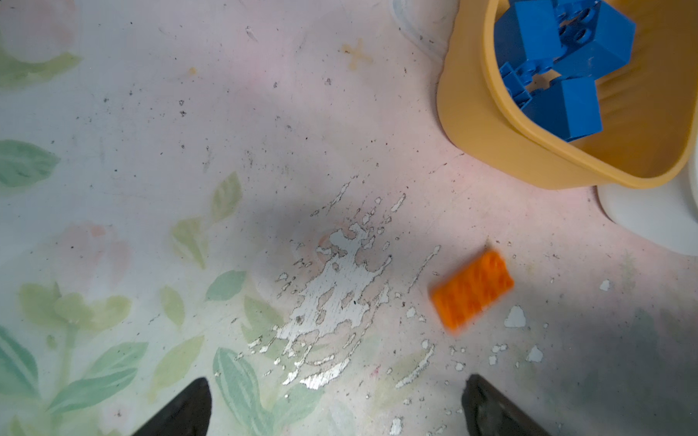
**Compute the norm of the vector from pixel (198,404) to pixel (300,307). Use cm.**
10cm or so.

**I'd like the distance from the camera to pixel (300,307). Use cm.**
17cm.

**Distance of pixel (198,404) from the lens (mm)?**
Somewhere near 78mm.

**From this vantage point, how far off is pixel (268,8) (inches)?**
Pixel (268,8) sits about 7in away.

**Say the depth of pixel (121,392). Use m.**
It's roughly 0.14m from the lens.

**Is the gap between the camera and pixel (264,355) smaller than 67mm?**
no

